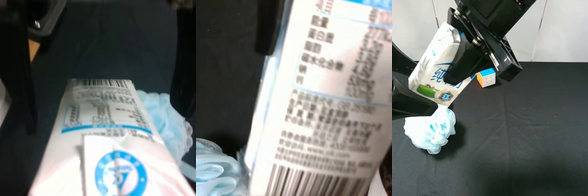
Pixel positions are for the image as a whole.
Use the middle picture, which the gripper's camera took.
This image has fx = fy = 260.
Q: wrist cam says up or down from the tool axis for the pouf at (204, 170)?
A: Down
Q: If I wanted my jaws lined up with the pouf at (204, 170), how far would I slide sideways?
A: Left: 67 mm
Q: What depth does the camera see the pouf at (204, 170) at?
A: 269 mm
